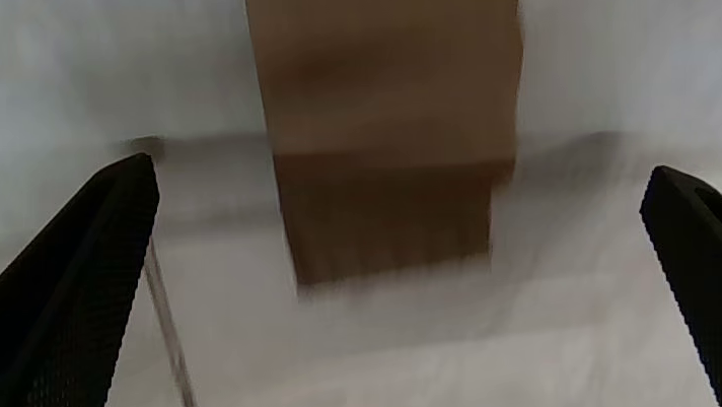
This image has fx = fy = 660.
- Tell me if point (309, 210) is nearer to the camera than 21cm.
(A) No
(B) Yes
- B
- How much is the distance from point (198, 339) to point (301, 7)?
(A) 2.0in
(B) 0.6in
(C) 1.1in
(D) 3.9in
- D
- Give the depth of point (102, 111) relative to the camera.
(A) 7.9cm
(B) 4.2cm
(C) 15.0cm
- C
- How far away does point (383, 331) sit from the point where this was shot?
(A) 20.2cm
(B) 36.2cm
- A
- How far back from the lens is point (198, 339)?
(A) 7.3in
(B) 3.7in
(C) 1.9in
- A
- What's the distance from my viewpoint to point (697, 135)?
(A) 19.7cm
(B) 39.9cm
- A
